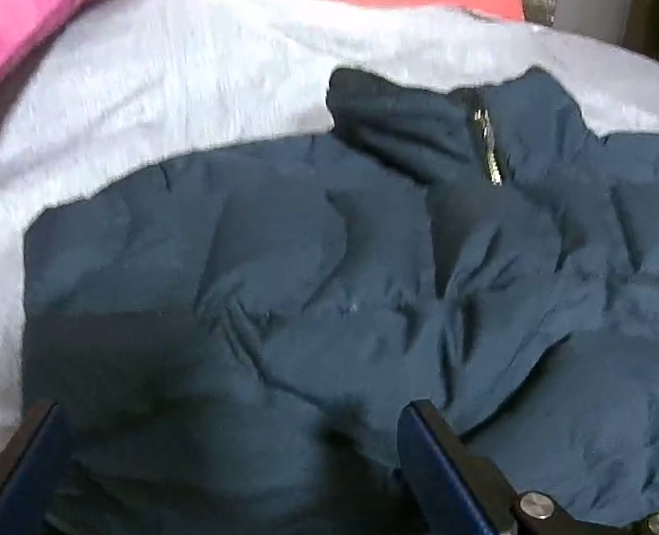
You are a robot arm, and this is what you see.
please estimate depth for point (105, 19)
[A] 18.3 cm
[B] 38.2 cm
B
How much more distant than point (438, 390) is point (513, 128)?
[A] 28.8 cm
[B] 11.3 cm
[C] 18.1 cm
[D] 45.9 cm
B
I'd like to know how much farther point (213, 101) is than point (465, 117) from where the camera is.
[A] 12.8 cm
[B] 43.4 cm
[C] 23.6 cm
A
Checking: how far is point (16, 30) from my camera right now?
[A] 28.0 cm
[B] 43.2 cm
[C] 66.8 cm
A
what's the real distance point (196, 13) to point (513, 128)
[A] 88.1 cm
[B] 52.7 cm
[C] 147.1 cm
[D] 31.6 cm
D
